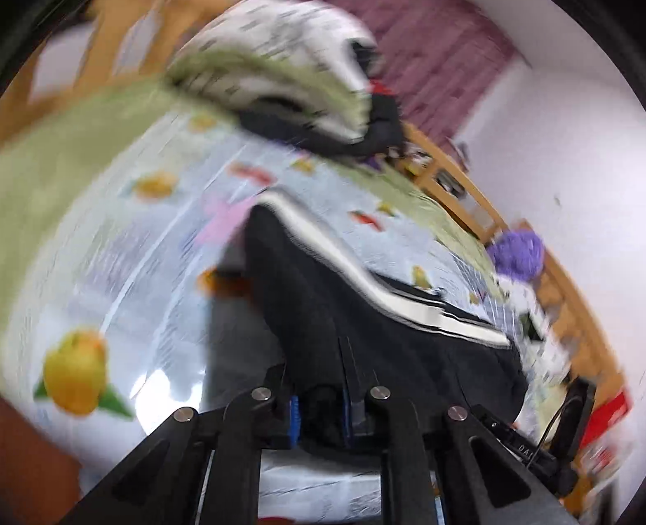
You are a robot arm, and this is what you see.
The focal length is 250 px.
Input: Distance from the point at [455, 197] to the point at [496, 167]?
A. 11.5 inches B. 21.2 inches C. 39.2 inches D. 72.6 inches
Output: B
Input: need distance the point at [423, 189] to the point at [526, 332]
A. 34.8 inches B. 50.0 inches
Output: A
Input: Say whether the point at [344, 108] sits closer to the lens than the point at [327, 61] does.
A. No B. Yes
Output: A
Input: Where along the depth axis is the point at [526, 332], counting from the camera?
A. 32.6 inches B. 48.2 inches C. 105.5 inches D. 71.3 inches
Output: A
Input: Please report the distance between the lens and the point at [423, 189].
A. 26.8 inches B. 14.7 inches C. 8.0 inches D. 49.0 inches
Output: D
